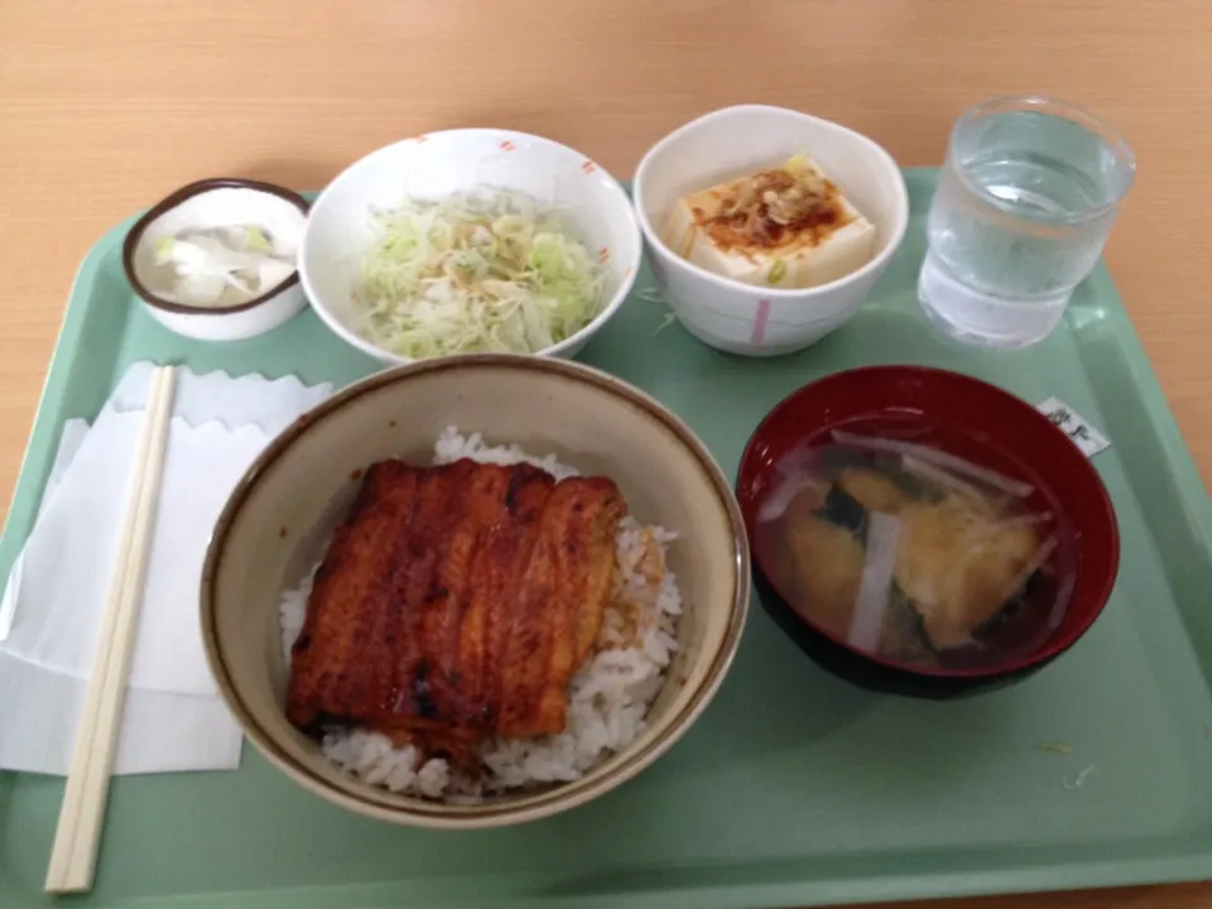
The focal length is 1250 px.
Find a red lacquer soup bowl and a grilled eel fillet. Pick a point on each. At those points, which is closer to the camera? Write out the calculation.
Red lacquer soup bowl: pixel (956, 472), depth ≈ 41.5 cm
Grilled eel fillet: pixel (456, 604), depth ≈ 36.1 cm
Comparison: 36.1 < 41.5
Closer: grilled eel fillet
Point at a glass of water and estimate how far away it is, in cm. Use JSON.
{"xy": [1019, 219], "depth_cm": 43.7}
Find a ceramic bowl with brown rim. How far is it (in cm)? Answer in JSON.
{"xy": [410, 431], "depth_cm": 39.6}
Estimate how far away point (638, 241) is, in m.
0.447
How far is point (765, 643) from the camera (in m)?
0.397
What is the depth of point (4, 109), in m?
0.552
